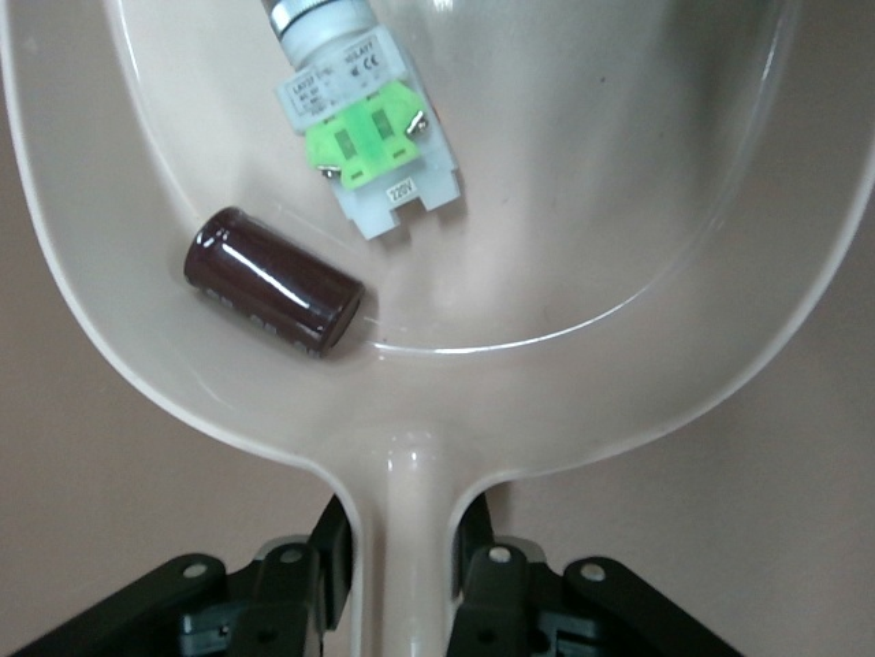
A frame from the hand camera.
One statement says the pan at [589, 247] is right of the image centre; another says it is left. Which should be rejected, the second or the first?
the second
With y measured upward from the image's bottom edge, which of the component or the block at [274, 300] comes first when sorting by y ascending?
the block
Using top-left origin pixel coordinates, which of the component or the block at [274, 300] has the maximum vertical coordinate?
the block
